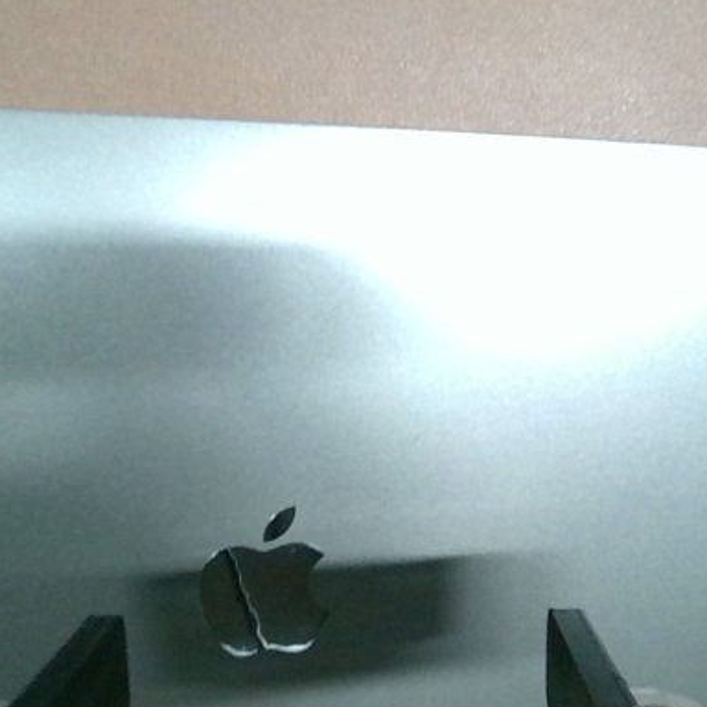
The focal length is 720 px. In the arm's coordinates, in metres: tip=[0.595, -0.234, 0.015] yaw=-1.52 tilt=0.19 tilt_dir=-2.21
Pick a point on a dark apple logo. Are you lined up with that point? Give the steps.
Dark apple logo: at (266, 579)
Where the gripper would land: (335, 597)
Error right in the image ≈ -0.017 m
Error up in the image ≈ 0.007 m
Image right, in the arm's axes = (cos(yaw), sin(yaw)) = (cos(-1.52), sin(-1.52)) = (0.051, -0.999)
Image up, in the arm's axes = (-sin(yaw), cos(yaw)) = (0.999, 0.051)
Move = error right × image right + error up × image up = -0.017 × (0.051, -0.999) + 0.007 × (0.999, 0.051) = (0.006, 0.017) m
Goal = tip + move = (0.595, -0.234) + (0.006, 0.017) = (0.601, -0.217) m
Length of the move = √(0.006² + 0.017²) = 0.018 m
Lined up (within 0.02 m)? 0.018 < 0.02, so yes
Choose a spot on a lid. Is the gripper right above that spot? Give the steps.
Lid: at (343, 334)
Where the gripper would land: (335, 597)
Error right in the image ≈ 0.004 m
Error up in the image ≈ 0.066 m
Image right, in the arm's axes = (cos(yaw), sin(yaw)) = (cos(-1.52), sin(-1.52)) = (0.051, -0.999)
Image up, in the arm's axes = (-sin(yaw), cos(yaw)) = (0.999, 0.051)
Move = error right × image right + error up × image up = 0.004 × (0.051, -0.999) + 0.066 × (0.999, 0.051) = (0.066, -0.001) m
Goal = tip + move = (0.595, -0.234) + (0.066, -0.001) = (0.661, -0.235) m
Length of the move = √(0.066² + (-0.001)²) = 0.066 m
Lined up (within 0.02 m)? 0.066 ≥ 0.02, so no
